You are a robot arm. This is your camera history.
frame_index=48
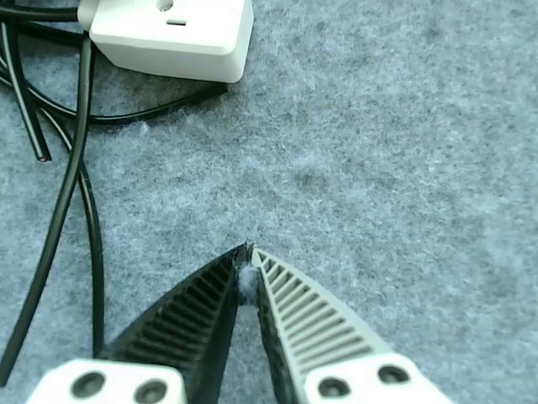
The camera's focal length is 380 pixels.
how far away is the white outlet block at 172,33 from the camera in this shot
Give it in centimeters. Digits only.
13.1
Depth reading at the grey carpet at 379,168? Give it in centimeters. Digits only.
15.3
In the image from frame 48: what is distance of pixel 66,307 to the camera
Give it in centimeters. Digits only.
15.7
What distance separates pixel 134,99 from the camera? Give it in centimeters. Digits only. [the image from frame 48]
16.3
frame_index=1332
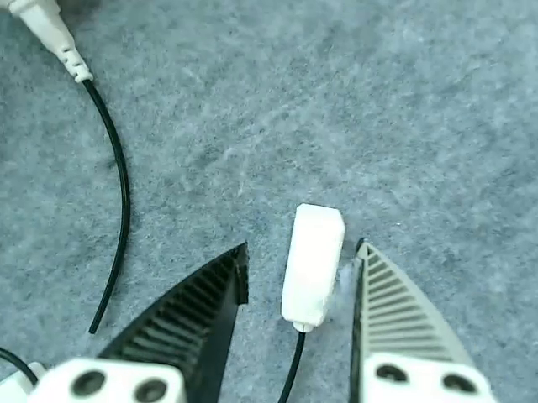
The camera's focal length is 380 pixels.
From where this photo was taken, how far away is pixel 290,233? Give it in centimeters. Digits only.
18.5
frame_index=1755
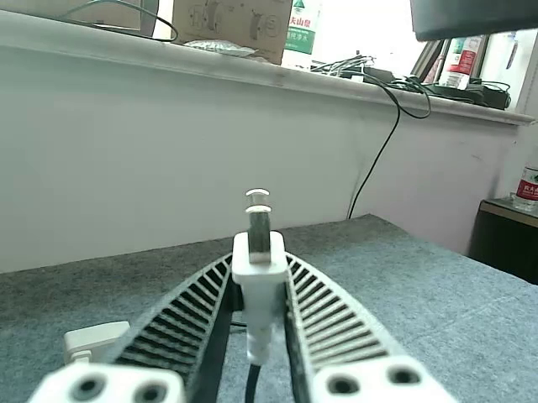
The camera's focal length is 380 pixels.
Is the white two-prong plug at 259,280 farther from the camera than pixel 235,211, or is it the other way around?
pixel 235,211
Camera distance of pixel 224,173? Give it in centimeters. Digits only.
56.5
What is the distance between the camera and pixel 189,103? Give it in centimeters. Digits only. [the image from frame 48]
15.9
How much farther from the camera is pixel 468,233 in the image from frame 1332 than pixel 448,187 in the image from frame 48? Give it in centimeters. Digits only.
2.8
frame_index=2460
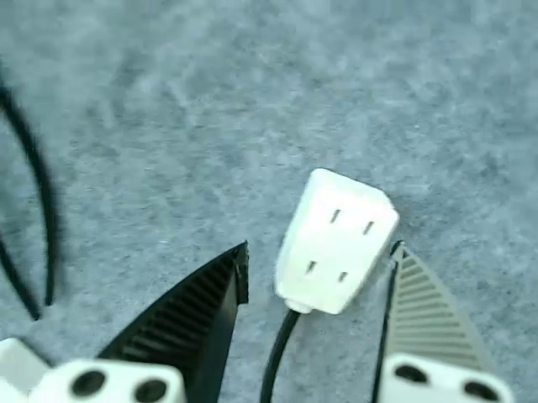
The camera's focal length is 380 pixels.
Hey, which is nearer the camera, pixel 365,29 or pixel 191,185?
pixel 365,29
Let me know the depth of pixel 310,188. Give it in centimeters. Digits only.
13.4
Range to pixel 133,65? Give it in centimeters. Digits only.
12.2
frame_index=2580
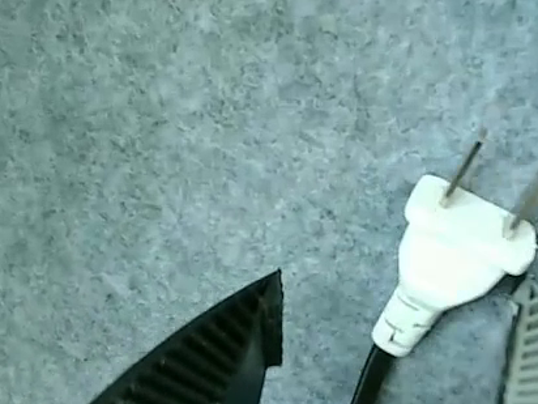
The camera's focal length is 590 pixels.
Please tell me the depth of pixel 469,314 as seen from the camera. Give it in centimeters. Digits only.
11.9
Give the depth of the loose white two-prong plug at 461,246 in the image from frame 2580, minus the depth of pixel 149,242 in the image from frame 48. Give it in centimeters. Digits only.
-4.6
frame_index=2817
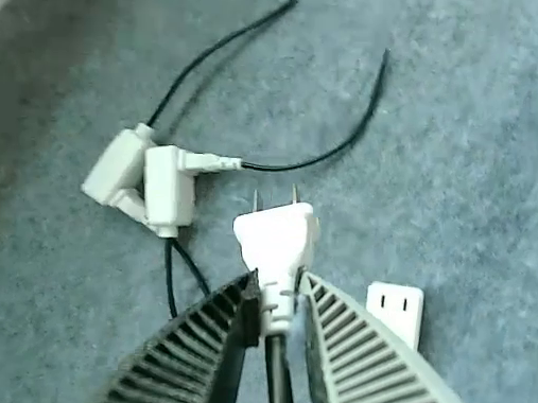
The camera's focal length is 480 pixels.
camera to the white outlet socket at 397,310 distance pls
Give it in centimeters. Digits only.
25.6
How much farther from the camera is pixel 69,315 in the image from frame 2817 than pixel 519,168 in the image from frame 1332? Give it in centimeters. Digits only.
16.2
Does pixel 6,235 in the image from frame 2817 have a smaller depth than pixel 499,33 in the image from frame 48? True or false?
false
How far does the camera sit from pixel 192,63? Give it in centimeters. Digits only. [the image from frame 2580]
12.3
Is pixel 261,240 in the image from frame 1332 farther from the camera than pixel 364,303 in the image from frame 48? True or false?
true
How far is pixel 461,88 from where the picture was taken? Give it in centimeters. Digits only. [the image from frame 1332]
17.1
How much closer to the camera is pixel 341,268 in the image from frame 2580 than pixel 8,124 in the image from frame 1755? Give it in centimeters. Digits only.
25.8
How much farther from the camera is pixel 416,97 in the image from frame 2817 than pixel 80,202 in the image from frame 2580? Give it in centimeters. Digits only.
13.5
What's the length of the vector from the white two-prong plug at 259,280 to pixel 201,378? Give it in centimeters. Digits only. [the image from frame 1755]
3.6
